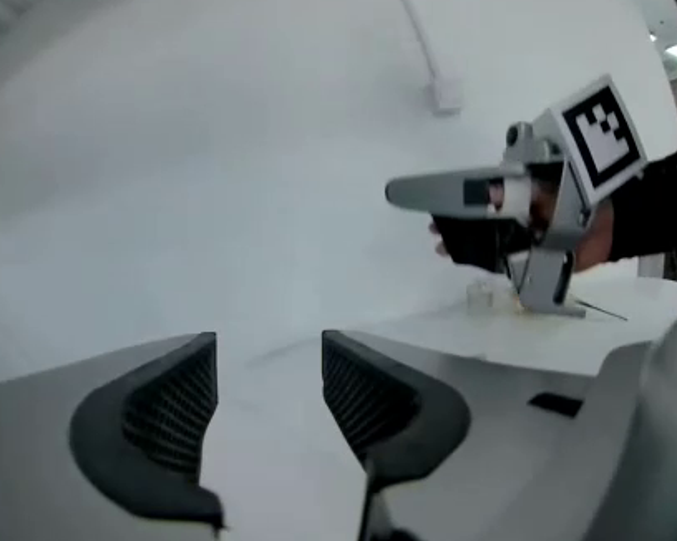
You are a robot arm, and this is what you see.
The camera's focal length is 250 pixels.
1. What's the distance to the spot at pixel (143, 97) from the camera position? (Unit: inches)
Roughly 19.4 inches.
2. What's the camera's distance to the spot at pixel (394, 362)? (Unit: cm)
9.3 centimetres from the camera.
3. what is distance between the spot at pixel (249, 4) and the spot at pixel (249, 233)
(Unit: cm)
Roughly 73.4 centimetres in a straight line.
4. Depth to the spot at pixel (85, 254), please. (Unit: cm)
Close to 59.8 centimetres.
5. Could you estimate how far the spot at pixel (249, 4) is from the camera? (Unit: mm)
Somewhere near 461 millimetres.
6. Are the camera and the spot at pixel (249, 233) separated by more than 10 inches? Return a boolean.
true
